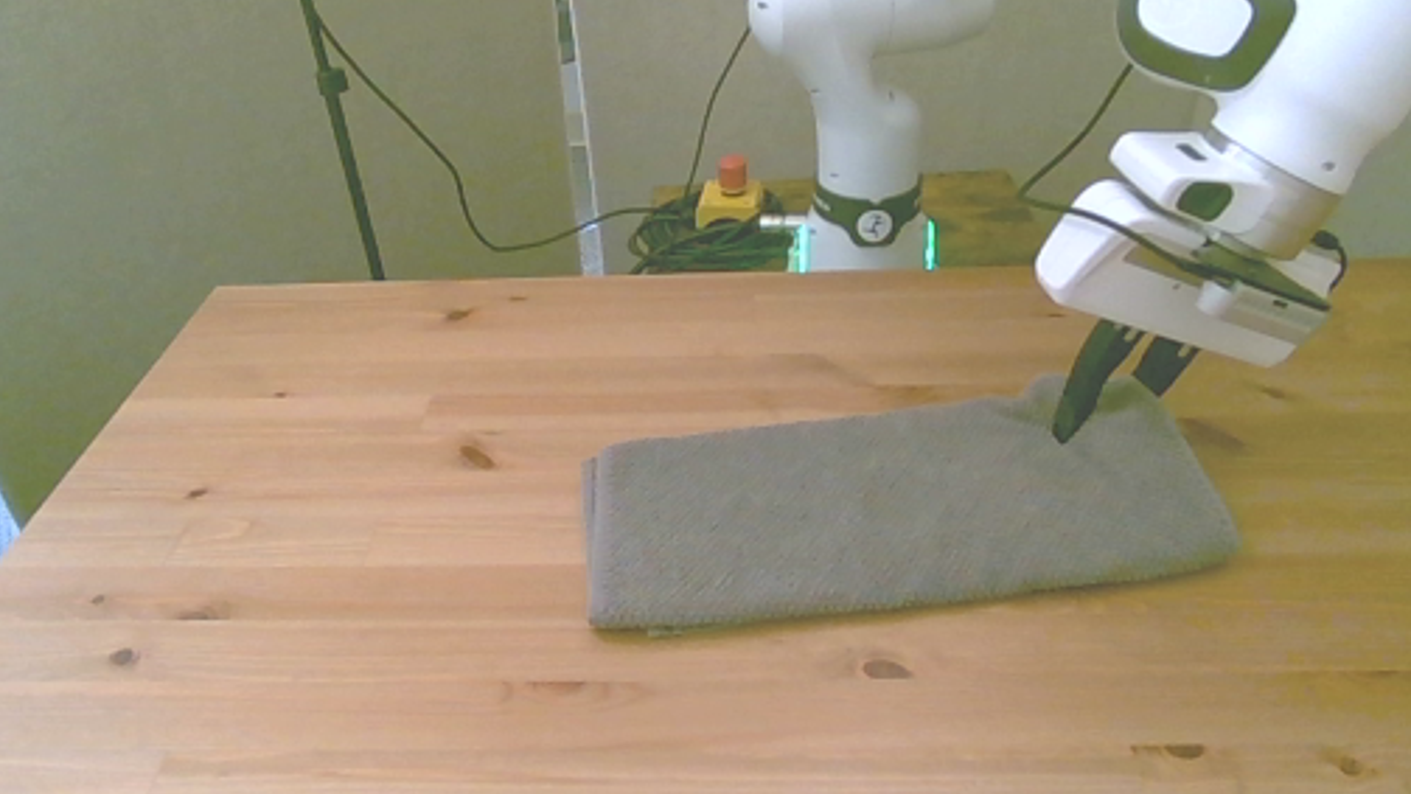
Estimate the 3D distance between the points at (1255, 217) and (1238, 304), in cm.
8.3
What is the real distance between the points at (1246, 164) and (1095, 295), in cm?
11.0
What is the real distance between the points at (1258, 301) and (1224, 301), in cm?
2.5
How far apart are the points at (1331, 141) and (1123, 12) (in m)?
0.142
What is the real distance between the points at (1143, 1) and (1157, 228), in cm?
13.8
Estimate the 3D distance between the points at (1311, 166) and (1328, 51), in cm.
6.2
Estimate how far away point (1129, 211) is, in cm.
63.7
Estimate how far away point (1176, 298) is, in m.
0.686
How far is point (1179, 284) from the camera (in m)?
0.680
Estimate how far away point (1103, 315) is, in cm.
70.9
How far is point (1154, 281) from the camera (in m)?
0.675
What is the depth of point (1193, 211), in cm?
63.2
